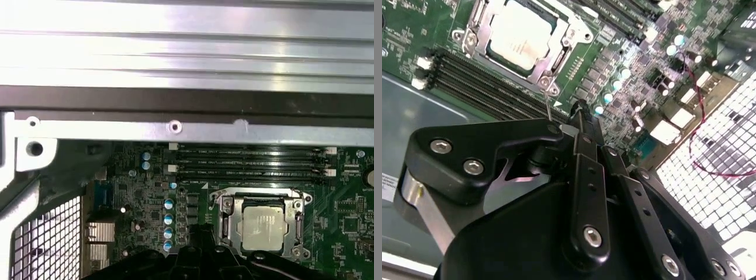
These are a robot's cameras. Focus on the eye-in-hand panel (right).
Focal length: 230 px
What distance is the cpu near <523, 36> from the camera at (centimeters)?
18.9 centimeters or so.
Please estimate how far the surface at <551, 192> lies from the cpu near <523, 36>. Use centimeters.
About 15.0 centimeters.
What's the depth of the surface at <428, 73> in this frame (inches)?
It's roughly 7.8 inches from the lens.
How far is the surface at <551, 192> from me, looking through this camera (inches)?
Close to 3.3 inches.
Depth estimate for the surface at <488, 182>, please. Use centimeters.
Around 7.3 centimeters.
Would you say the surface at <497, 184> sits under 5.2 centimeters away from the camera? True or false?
False
